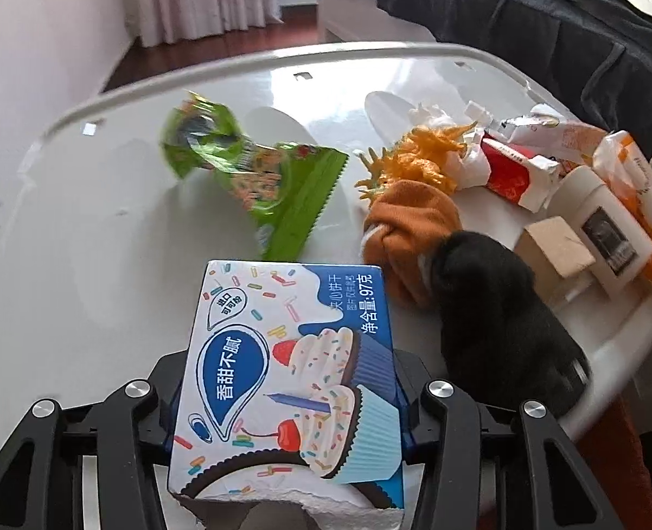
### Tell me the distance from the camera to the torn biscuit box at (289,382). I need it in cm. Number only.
7.6

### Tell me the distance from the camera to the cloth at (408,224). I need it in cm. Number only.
13.7

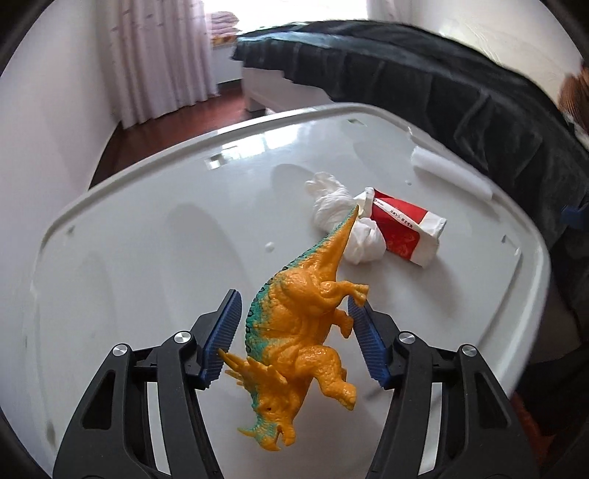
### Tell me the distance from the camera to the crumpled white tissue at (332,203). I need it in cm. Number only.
17.4

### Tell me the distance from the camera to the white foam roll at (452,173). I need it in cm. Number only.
22.4

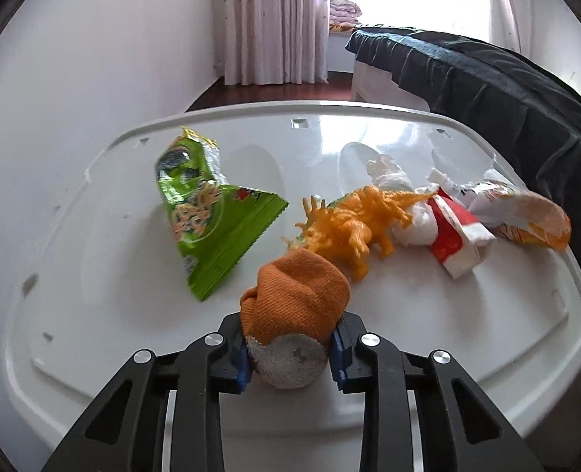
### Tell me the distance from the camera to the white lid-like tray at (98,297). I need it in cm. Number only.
13.0

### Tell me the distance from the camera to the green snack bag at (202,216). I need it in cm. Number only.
13.5

